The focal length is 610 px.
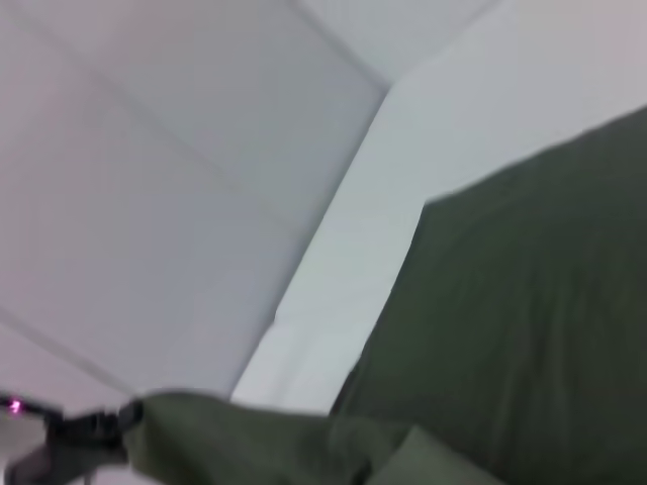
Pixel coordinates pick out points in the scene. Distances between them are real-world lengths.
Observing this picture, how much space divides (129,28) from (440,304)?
0.77 meters

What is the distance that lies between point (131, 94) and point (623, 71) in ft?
2.52

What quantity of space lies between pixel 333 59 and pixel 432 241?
686mm

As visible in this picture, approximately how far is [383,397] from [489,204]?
241 mm

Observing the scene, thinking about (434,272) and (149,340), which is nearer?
(434,272)

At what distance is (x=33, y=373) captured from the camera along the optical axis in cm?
88.1

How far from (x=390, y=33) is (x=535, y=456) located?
0.98m

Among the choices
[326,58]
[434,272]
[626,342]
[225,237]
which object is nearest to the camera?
[626,342]

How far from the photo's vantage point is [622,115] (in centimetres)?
57.5

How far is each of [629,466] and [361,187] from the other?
79.6 cm

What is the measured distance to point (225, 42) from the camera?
1168 mm

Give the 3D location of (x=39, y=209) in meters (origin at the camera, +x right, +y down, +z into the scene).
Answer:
(-0.437, -0.054, 0.934)

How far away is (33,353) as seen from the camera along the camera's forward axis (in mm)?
887

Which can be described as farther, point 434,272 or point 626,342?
point 434,272

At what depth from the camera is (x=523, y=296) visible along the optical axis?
531 millimetres

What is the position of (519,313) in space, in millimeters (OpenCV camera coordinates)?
(161, 58, 521)

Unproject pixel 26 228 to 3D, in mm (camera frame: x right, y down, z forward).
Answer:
(-449, -24, 919)

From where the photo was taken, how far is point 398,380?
61.0 cm

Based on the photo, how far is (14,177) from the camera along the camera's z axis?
3.039 ft

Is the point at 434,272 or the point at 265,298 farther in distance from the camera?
the point at 265,298

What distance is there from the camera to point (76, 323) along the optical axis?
3.032ft

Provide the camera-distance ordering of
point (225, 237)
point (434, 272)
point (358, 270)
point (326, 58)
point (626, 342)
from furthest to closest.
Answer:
point (326, 58) > point (225, 237) > point (358, 270) > point (434, 272) > point (626, 342)

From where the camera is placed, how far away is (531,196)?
61.8cm
